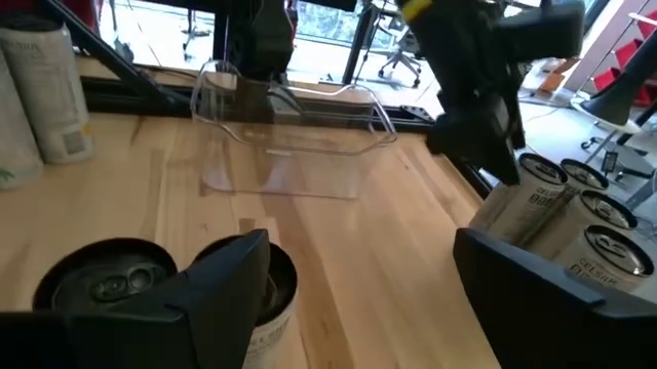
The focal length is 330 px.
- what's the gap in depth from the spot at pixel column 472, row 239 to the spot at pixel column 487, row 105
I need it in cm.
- Along the depth axis, the spot at pixel column 487, row 105 lies beyond the spot at pixel column 472, row 239 by 14.3 cm.
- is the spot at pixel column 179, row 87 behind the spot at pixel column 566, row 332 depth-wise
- yes
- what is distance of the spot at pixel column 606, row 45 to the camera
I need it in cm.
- From the viewpoint of this photo, the spot at pixel column 606, row 45 is 366.4 cm away.
